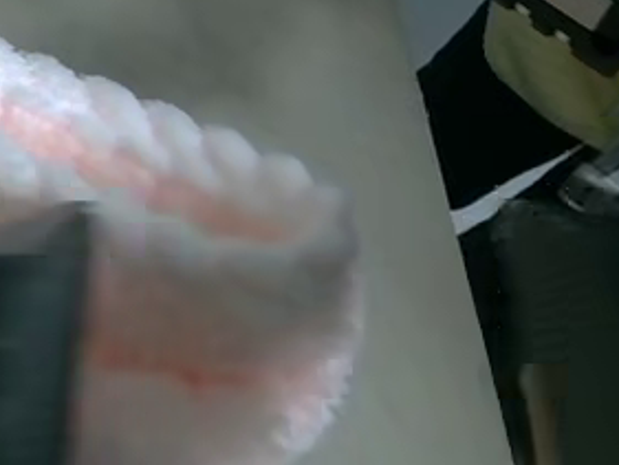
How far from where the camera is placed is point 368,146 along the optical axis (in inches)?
9.56

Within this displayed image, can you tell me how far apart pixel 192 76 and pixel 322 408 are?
0.369 feet

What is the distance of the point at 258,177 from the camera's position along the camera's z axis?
12.4cm

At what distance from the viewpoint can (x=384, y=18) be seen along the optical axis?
283 millimetres

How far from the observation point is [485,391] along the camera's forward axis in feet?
0.759

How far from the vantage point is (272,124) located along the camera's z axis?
218 mm

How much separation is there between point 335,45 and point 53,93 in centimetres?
14.7

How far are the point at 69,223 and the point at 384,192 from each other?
14.7cm

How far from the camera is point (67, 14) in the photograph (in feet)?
0.606

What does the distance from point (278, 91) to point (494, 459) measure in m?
0.105

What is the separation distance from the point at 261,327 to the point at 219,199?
0.78 inches

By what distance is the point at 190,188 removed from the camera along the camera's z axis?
121 mm

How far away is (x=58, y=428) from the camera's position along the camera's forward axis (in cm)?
7.8

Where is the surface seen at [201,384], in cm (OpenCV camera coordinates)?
(-1.4, 1.9, 11.0)

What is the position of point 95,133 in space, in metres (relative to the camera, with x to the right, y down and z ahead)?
(-0.030, -0.014, 0.121)

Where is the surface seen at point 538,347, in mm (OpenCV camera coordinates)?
(26, 13, 103)

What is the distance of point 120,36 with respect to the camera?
193 millimetres

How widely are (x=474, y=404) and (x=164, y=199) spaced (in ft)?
0.426
